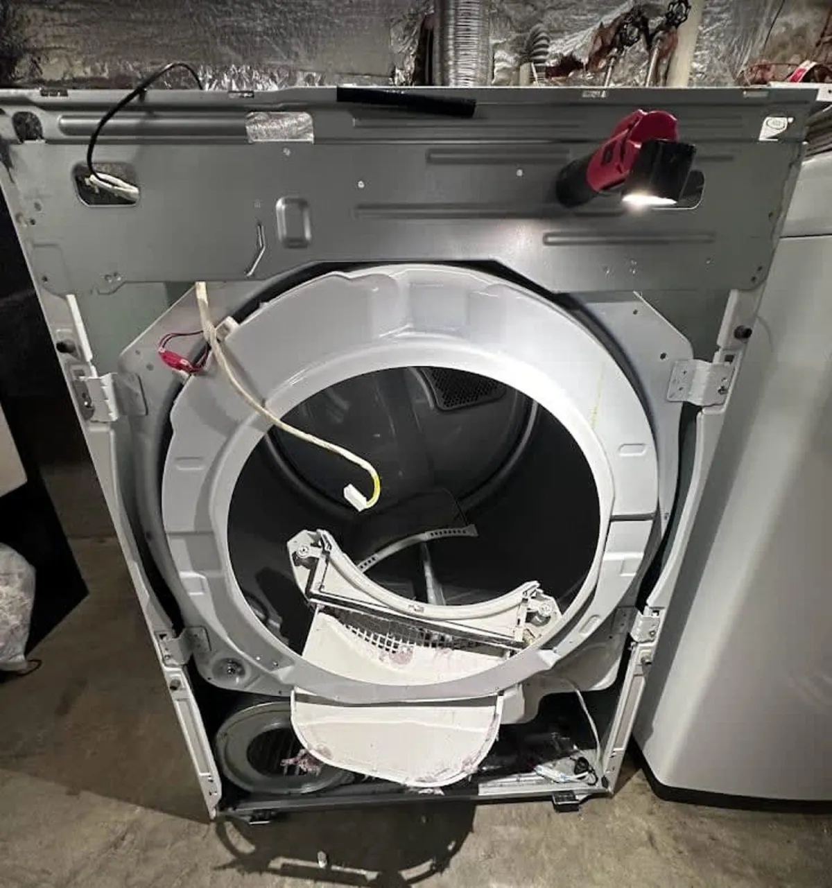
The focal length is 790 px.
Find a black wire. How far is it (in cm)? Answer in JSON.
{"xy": [130, 98], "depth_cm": 74.2}
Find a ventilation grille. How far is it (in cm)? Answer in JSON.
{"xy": [461, 388], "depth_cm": 117.1}
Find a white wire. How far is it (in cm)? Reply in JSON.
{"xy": [275, 419], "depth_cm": 84.6}
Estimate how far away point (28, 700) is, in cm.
150.5
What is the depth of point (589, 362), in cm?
86.6
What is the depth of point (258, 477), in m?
1.128
